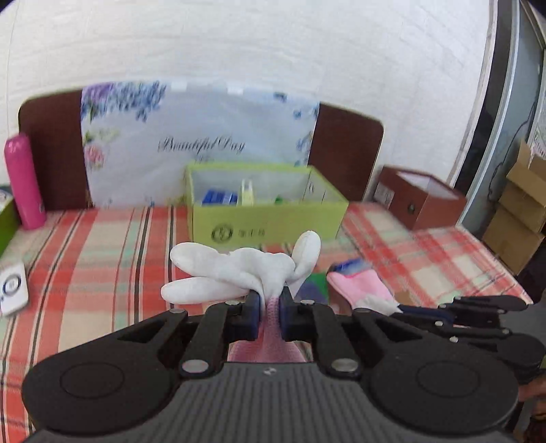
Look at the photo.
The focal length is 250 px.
Relative to the camera, point column 126, row 148 sits at a depth of 16 in.
The actual distance between point column 400, row 280 and point column 381, row 70 is close to 20 in.
In the comparison between point column 455, row 83 and point column 254, row 95, the closer to the camera is point column 254, row 95.
From the look of it, point column 160, row 92 is 15 in from the camera.
The Euclidean distance from point column 378, row 252 to point column 126, row 148 measures 22 in.
The distance from the camera to point column 378, row 252 is 20 in.
